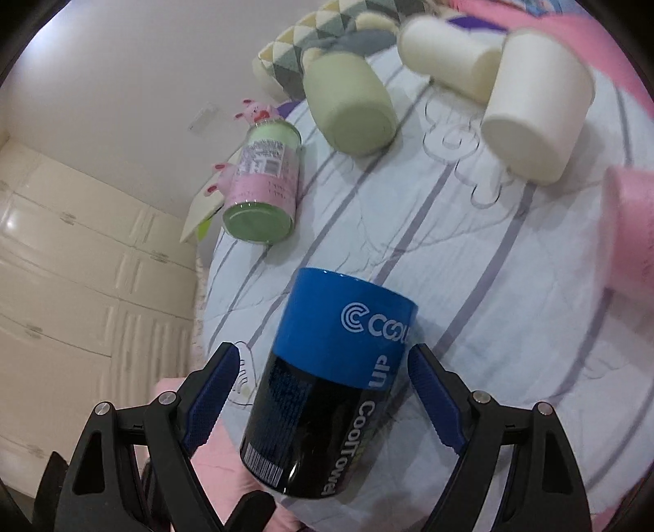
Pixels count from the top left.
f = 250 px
Query: Point [300, 174] closer than point [462, 204]?
Result: no
Query: Distance from point [150, 290] to point [349, 208], in centimeters?
Result: 175.9
Query: What is the distance between the camera and point [349, 208], in centimeters?
Result: 18.9
Query: need distance point [300, 174] to point [404, 428]
In centimeters, please.
Result: 24.4
Query: Does point [150, 290] sit beyond the 70 centimeters mark from the camera?
Result: yes
Query: camera to point [404, 428] distance pls
In centimeters, please.
Result: 11.2
Query: Estimate the extra distance from the camera to point [114, 283] compared with point [498, 121]. In centimeters, please.
Result: 116.1
